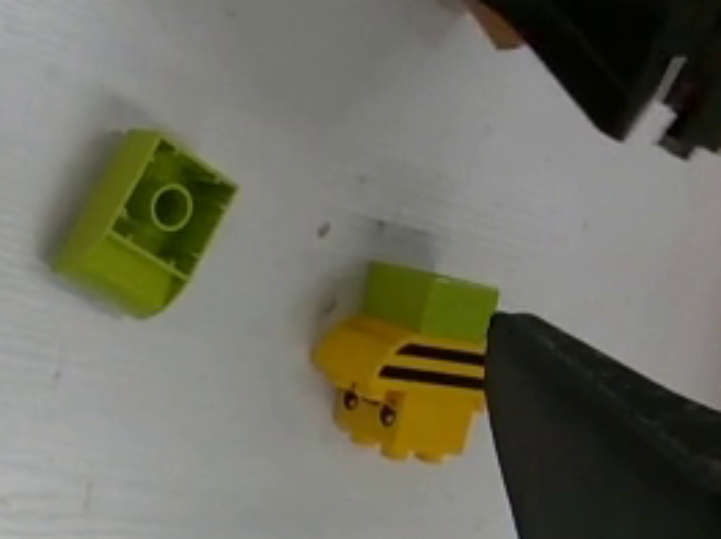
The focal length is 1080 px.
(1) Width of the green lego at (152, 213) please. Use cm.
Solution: 3.6 centimeters.
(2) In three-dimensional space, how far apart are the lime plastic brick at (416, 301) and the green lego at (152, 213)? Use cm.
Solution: 10.0 centimeters.
